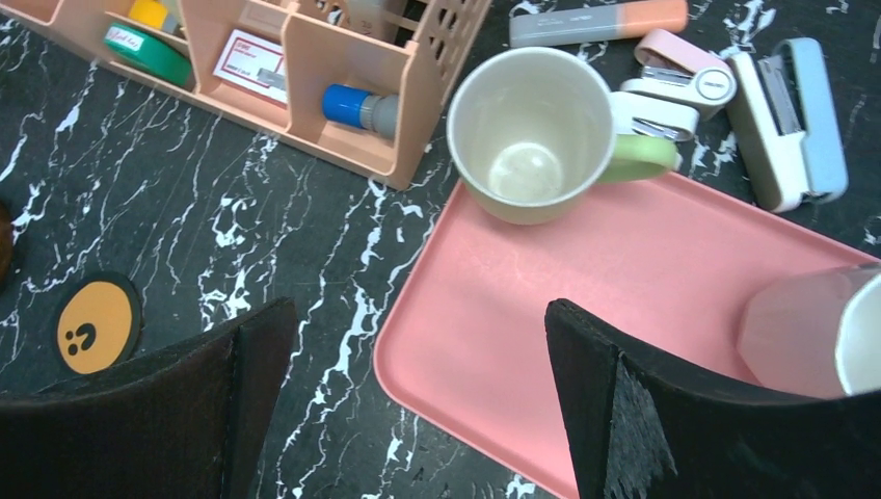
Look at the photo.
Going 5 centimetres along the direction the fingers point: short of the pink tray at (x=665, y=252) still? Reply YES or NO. YES.
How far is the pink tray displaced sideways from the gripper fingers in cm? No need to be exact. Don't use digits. Right sixteen centimetres.
